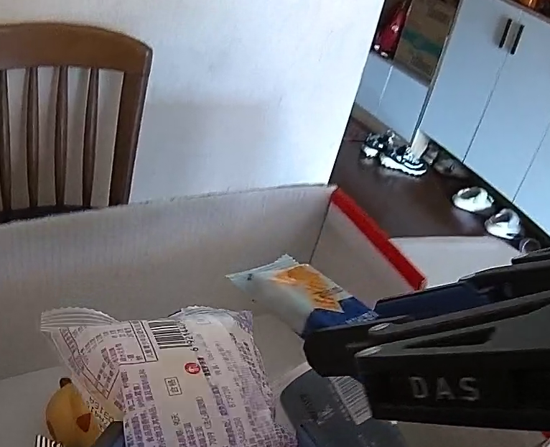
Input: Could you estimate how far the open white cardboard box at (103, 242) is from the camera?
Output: 27.8 cm
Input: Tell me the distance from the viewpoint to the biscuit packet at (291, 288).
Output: 22.0 cm
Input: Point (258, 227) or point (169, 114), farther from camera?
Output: Point (169, 114)
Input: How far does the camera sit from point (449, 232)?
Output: 227.8 cm
